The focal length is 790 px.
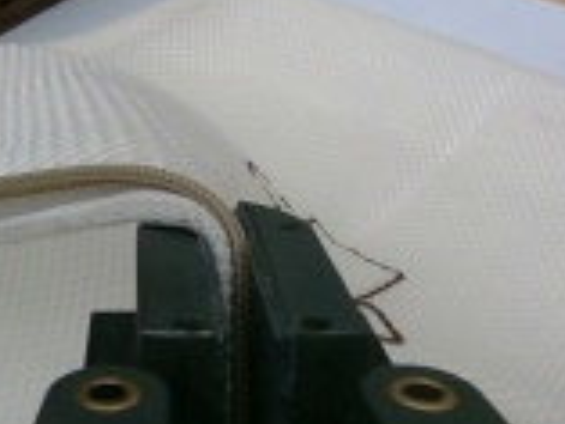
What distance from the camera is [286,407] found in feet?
0.259

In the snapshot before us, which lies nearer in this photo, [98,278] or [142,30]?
[98,278]

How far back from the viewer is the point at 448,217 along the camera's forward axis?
0.889ft

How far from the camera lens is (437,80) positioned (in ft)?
1.087

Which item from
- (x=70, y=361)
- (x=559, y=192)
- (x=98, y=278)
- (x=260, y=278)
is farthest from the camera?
(x=559, y=192)

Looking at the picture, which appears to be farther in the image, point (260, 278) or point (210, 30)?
point (210, 30)

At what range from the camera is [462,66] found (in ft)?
1.114

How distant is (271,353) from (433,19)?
1.034ft

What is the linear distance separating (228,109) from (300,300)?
0.747 ft

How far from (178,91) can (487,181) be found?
12.1cm

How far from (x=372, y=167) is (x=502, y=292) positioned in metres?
0.066

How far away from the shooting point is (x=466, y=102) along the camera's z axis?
322 mm

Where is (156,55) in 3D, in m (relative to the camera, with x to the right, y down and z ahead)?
(-0.054, -0.067, 0.330)

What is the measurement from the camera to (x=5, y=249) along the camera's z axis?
0.788 ft

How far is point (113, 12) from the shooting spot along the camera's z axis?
0.360m

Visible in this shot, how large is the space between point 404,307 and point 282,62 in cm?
13.5

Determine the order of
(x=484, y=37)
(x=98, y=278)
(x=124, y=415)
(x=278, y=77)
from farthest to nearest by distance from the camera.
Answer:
(x=484, y=37), (x=278, y=77), (x=98, y=278), (x=124, y=415)

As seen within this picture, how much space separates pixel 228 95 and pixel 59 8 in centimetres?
10.7

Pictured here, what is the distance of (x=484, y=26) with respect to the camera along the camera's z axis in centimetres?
37.1

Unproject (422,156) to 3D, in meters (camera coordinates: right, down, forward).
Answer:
(0.049, -0.020, 0.294)

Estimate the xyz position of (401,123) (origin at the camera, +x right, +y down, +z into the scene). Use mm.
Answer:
(43, -33, 308)

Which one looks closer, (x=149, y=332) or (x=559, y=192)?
(x=149, y=332)

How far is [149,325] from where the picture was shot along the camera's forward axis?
0.079 metres
